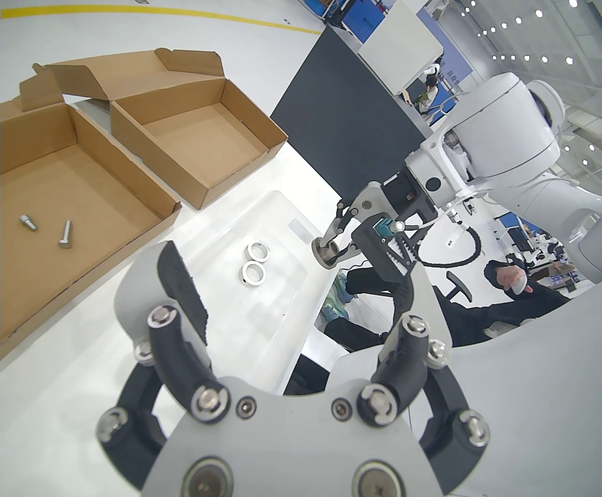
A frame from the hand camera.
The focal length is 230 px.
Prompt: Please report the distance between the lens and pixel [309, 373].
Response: 83.1 centimeters

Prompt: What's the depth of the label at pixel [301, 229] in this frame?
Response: 46.3 centimeters

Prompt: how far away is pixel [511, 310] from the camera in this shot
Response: 84.1 centimeters

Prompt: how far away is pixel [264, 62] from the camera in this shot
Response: 242.8 centimeters

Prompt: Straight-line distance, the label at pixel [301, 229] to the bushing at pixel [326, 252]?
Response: 13.5 centimeters

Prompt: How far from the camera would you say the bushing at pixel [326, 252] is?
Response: 34.1 centimeters

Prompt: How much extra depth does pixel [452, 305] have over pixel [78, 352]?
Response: 83.6 centimeters

